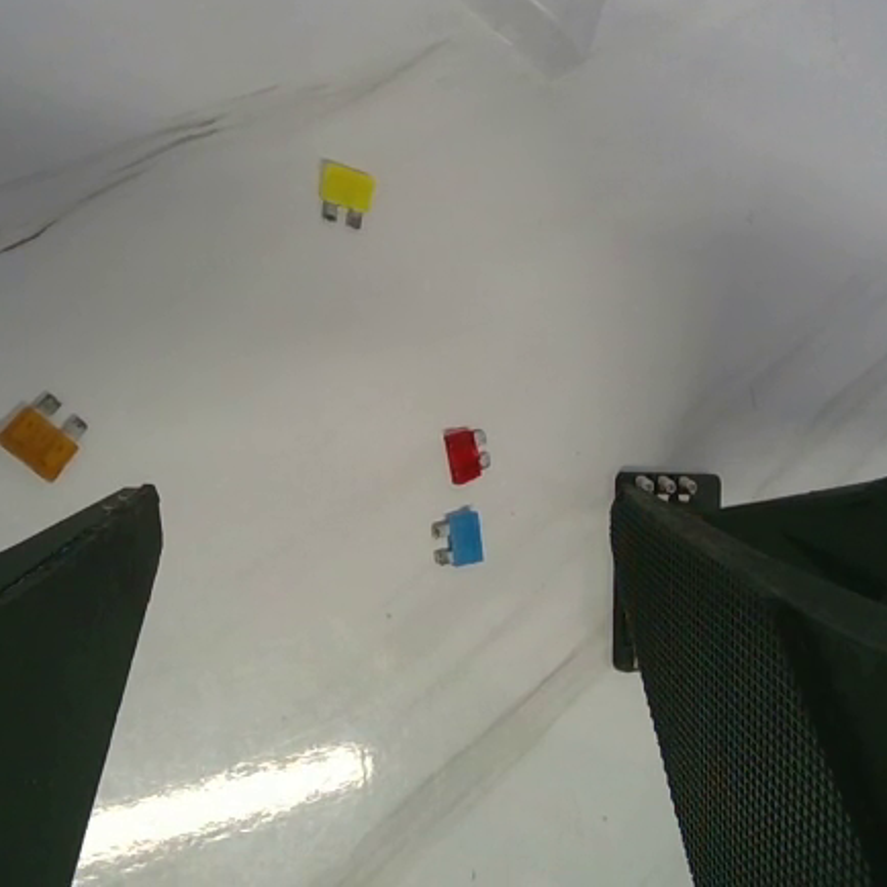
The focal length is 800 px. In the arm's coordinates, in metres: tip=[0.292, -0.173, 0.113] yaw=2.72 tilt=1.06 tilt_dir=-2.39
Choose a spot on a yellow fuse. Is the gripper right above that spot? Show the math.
Yellow fuse: at (346, 187)
Spot straight below the gripper: (158, 478)
Error right in the image ≈ 0.064 m
Error up in the image ≈ 0.099 m
Image right, in the arm's axes = (cos(yaw), sin(yaw)) = (cos(2.72), sin(2.72)) = (-0.912, 0.409)
Image up, in the arm's axes = (-sin(yaw), cos(yaw)) = (-0.409, -0.912)
Move = error right × image right + error up × image up = 0.064 × (-0.912, 0.409) + 0.099 × (-0.409, -0.912) = (-0.099, -0.064) m
Target = tip + move = (0.292, -0.173) + (-0.099, -0.064) = (0.193, -0.237) m
Length of the move = √((-0.099)² + (-0.064)²) = 0.118 m
Lined up (within 0.02 m)? 0.118 ≥ 0.02, so no
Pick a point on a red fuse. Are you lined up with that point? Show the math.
Red fuse: at (469, 458)
Spot straight below the gripper: (158, 478)
Error right in the image ≈ 0.116 m
Error up in the image ≈ 0.005 m
Image right, in the arm's axes = (cos(yaw), sin(yaw)) = (cos(2.72), sin(2.72)) = (-0.912, 0.409)
Image up, in the arm's axes = (-sin(yaw), cos(yaw)) = (-0.409, -0.912)
Move = error right × image right + error up × image up = 0.116 × (-0.912, 0.409) + 0.005 × (-0.409, -0.912) = (-0.108, 0.043) m
Target = tip + move = (0.292, -0.173) + (-0.108, 0.043) = (0.184, -0.130) m
Length of the move = √((-0.108)² + 0.043²) = 0.116 m
Lined up (within 0.02 m)? 0.116 ≥ 0.02, so no
